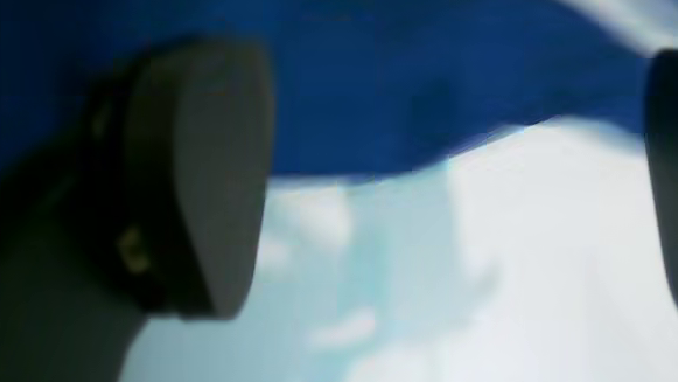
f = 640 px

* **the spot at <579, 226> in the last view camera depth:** 222 mm
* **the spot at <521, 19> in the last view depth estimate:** 207 mm
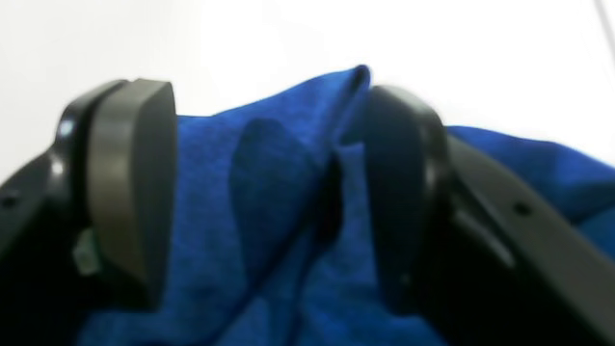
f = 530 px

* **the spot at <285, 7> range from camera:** 187 mm
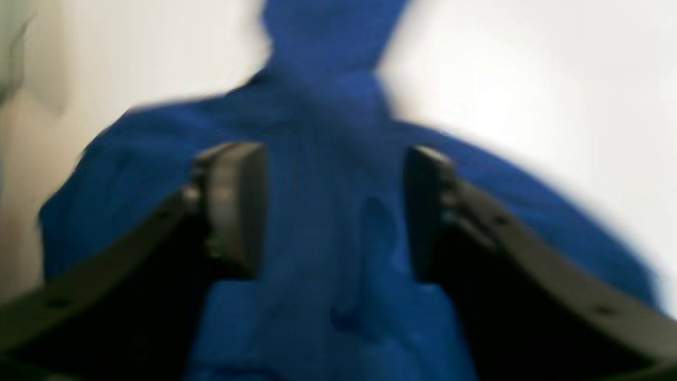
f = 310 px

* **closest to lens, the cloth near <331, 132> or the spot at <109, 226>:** the cloth near <331, 132>
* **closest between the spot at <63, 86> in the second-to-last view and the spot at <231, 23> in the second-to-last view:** the spot at <231, 23> in the second-to-last view
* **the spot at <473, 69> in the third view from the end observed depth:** 211 mm
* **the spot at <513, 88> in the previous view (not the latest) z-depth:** 161 mm
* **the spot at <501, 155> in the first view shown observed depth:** 218 mm
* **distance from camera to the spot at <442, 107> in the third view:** 206 mm
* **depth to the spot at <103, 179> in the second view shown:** 80 mm
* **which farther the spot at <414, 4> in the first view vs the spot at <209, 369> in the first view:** the spot at <209, 369> in the first view
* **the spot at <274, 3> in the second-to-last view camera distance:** 189 mm
